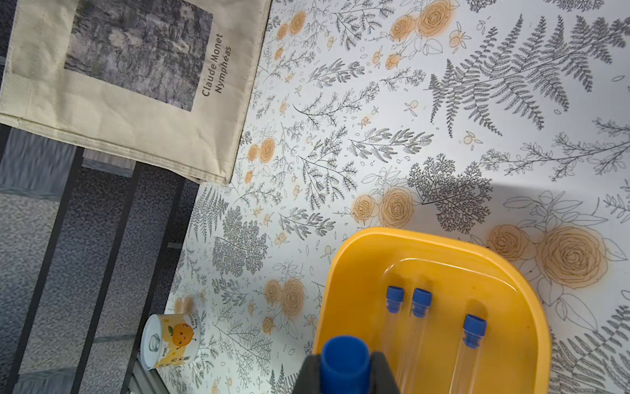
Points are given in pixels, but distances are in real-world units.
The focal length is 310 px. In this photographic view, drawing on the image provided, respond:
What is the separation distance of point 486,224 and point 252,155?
383mm

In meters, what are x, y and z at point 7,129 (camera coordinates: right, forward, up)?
(-0.479, 0.531, 0.099)

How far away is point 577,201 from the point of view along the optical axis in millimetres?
206

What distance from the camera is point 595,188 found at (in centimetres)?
20.0

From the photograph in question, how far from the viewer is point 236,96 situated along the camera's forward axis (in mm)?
566

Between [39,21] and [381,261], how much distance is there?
1.709 feet

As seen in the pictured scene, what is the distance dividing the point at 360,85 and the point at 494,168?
19.4 centimetres

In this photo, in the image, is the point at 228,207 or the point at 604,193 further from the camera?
the point at 228,207

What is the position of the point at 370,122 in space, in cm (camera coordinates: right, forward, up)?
(6.6, 35.9, 8.1)

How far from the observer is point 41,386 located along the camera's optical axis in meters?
0.604

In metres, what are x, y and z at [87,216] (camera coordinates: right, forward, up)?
(-0.411, 0.607, -0.033)

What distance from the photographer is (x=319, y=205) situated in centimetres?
39.3

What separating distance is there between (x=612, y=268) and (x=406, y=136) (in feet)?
0.631

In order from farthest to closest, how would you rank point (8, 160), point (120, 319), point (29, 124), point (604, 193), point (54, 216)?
point (120, 319) → point (54, 216) → point (8, 160) → point (29, 124) → point (604, 193)

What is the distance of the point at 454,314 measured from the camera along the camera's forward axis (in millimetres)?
247

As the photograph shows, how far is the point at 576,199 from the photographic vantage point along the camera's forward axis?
0.207 meters

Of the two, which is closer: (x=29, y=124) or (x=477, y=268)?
(x=477, y=268)

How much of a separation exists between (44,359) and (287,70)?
25.19 inches

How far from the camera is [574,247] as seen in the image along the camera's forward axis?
0.665ft

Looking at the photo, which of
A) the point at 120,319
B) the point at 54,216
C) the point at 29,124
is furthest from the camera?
the point at 120,319

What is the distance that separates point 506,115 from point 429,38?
0.124m

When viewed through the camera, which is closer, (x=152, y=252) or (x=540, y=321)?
(x=540, y=321)

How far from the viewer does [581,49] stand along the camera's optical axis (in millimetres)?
221
